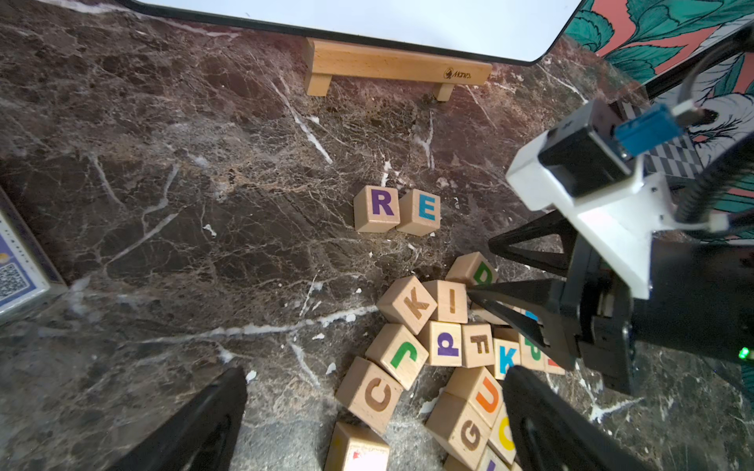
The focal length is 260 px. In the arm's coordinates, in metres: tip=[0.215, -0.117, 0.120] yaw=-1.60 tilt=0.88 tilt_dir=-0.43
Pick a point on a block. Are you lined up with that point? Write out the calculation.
Block: pixel (396, 350)
Going straight down, the gripper lands at: (306, 350)
Error right in the image ~ 0.056 m
Error up in the image ~ 0.000 m
Image right, in the arm's axes = (cos(yaw), sin(yaw)) = (cos(-1.60), sin(-1.60)) = (-0.029, -1.000)
Image up, in the arm's axes = (-sin(yaw), cos(yaw)) = (1.000, -0.029)
Move = error right * image right + error up * image up = 0.056 * (-0.029, -1.000) + 0.000 * (1.000, -0.029) = (-0.002, -0.056) m
Goal = tip + move = (0.215, -0.117) + (-0.002, -0.056) = (0.213, -0.173) m
Distance to move = sqrt((-0.002)**2 + (-0.056)**2) = 0.056 m
Lined up (within 0.02 m)? 0.056 >= 0.02, so no
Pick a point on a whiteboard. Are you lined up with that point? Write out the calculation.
Whiteboard: pixel (509, 31)
Going straight down, the gripper lands at: (306, 350)
Error right in the image ~ 0.172 m
Error up in the image ~ 0.284 m
Image right, in the arm's axes = (cos(yaw), sin(yaw)) = (cos(-1.60), sin(-1.60)) = (-0.029, -1.000)
Image up, in the arm's axes = (-sin(yaw), cos(yaw)) = (1.000, -0.029)
Move = error right * image right + error up * image up = 0.172 * (-0.029, -1.000) + 0.284 * (1.000, -0.029) = (0.279, -0.180) m
Goal = tip + move = (0.215, -0.117) + (0.279, -0.180) = (0.494, -0.297) m
Distance to move = sqrt(0.279**2 + (-0.180)**2) = 0.332 m
Lined up (within 0.02 m)? 0.332 >= 0.02, so no
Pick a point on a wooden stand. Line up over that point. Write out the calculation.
Wooden stand: pixel (333, 57)
Going straight down, the gripper lands at: (306, 350)
Error right in the image ~ -0.005 m (as if seen from straight overhead; perspective puts the point's pixel right of the landing spot)
Error up in the image ~ 0.194 m
Image right, in the arm's axes = (cos(yaw), sin(yaw)) = (cos(-1.60), sin(-1.60)) = (-0.029, -1.000)
Image up, in the arm's axes = (-sin(yaw), cos(yaw)) = (1.000, -0.029)
Move = error right * image right + error up * image up = -0.005 * (-0.029, -1.000) + 0.194 * (1.000, -0.029) = (0.194, -0.001) m
Goal = tip + move = (0.215, -0.117) + (0.194, -0.001) = (0.409, -0.118) m
Distance to move = sqrt(0.194**2 + (-0.001)**2) = 0.194 m
Lined up already (within 0.02 m)? 0.194 >= 0.02, so no
